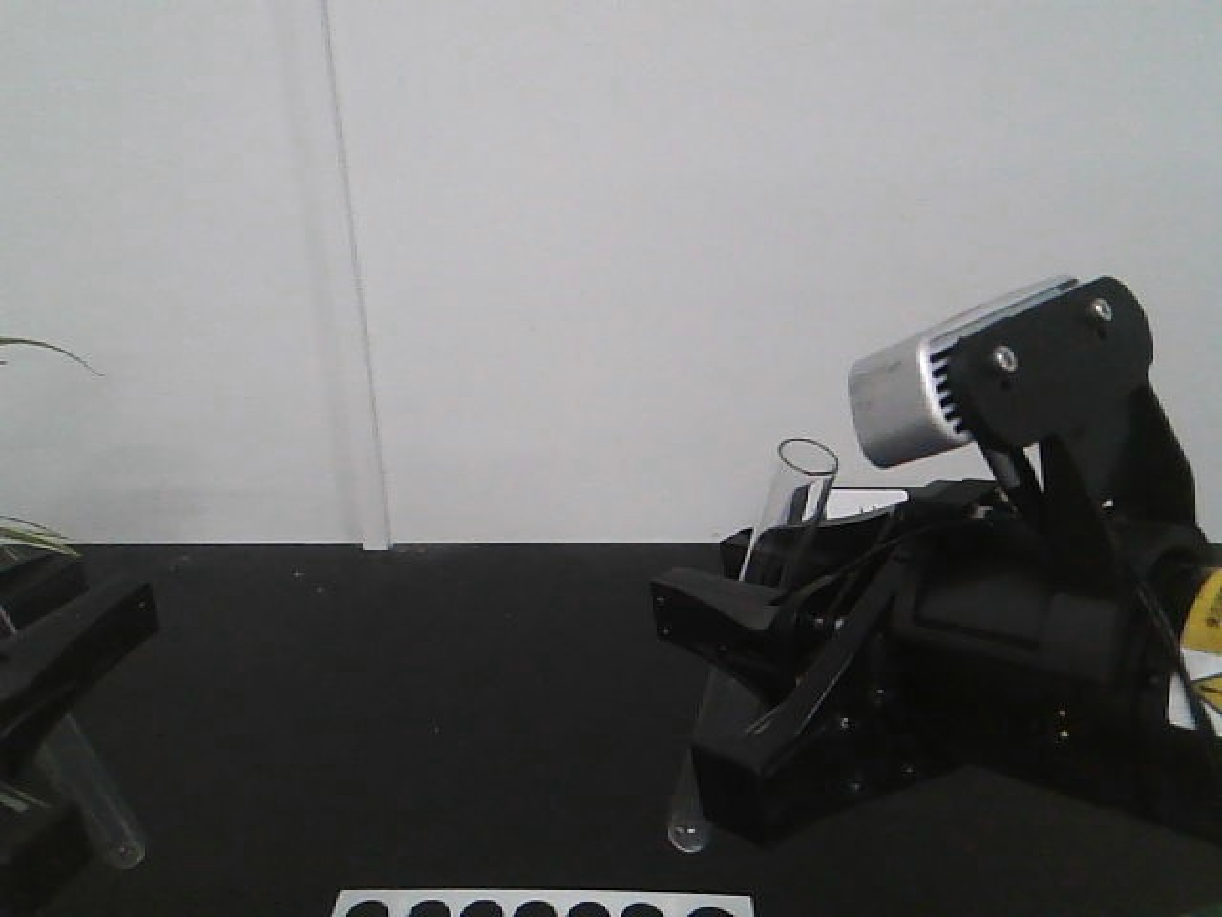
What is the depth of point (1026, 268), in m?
0.889
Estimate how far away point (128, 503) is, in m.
0.995
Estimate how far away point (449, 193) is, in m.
0.852
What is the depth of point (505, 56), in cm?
80.7
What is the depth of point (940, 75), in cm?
81.4
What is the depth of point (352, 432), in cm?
94.7
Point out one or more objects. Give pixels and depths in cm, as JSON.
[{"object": "green plant leaves", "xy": [16, 533], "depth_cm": 55.8}]
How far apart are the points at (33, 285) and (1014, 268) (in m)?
0.932
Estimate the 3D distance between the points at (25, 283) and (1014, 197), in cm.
92.7
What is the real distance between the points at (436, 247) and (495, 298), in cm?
7.2
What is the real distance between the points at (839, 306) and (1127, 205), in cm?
27.2
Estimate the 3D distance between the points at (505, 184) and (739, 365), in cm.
28.1
